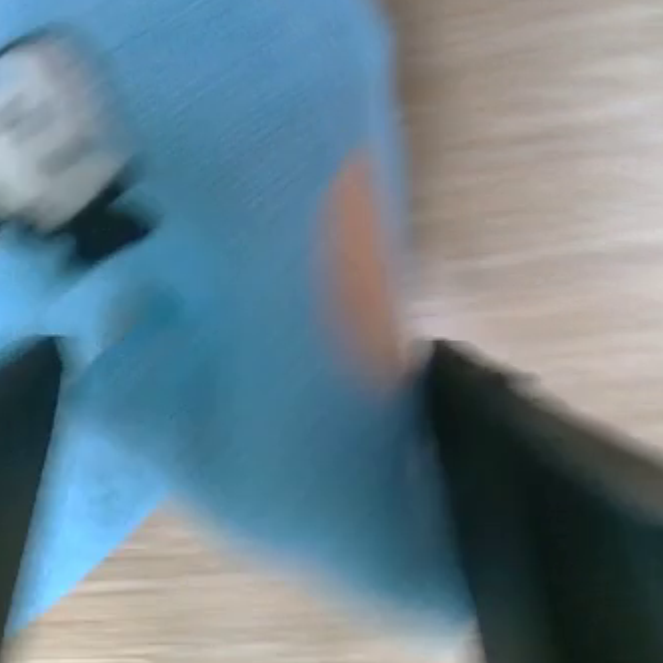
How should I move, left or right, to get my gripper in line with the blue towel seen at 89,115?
left
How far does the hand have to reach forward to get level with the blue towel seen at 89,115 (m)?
approximately 0.043 metres
